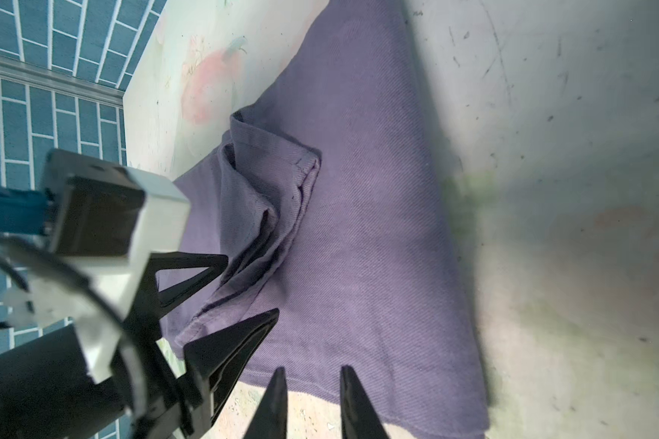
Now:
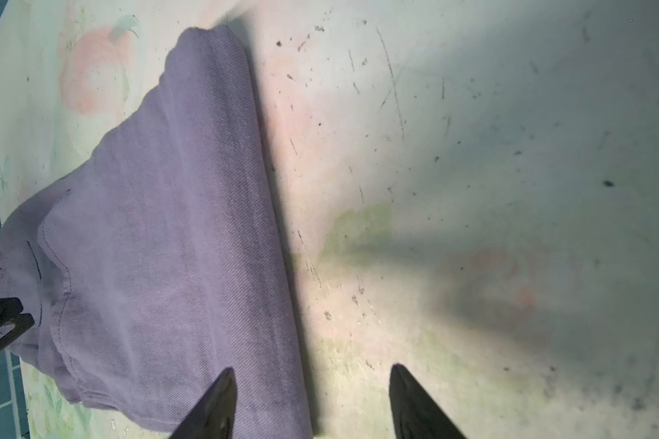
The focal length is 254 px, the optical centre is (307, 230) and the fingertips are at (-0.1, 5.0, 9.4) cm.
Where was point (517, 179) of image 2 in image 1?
out of view
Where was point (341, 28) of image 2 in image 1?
[441, 8]
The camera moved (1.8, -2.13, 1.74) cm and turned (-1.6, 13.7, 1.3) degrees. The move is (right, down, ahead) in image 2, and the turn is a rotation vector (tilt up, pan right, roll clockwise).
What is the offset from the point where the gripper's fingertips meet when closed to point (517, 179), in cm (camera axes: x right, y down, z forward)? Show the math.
Match in image 1: out of view, so can't triangulate
Depth by eye ≈ 9.8 cm
Right of the camera = (x - centre x) * depth / focal length = (517 - 307) * 9.8 / 254 = 8.1 cm
Down from the camera = (y - centre y) * depth / focal length = (179 - 230) * 9.8 / 254 = -2.0 cm
Offset = (right, down, depth) - fingertips = (8.1, -2.0, 9.8) - (-0.1, 5.0, 9.4) = (8.2, -7.0, 0.4) cm
Between the fingers? no
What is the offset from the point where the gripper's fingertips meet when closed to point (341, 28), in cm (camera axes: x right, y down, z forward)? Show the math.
Match in image 1: (441, 8)
Lens distortion: small
Without the rotation = (441, 8) rotated by (1.6, -13.7, -1.3) degrees = (368, 13)
Shift in x = 368 - 341 = 27 px
Pixels from centre = 368 - 307 = 61 px
Depth = (focal length * move right - pixels from centre * move ahead) / shift = (254 * 1.8 - 61 * 1.74) / 27 = (457.2 - 106.14) / 27 = 351.06 / 27 = 13.0 cm
Right of the camera ≈ 1.7 cm
Down from the camera ≈ -9.7 cm
Offset = (right, down, depth) - fingertips = (1.7, -9.7, 13.0) - (-0.1, 5.0, 9.4) = (1.8, -14.7, 3.6) cm
Between the fingers? no
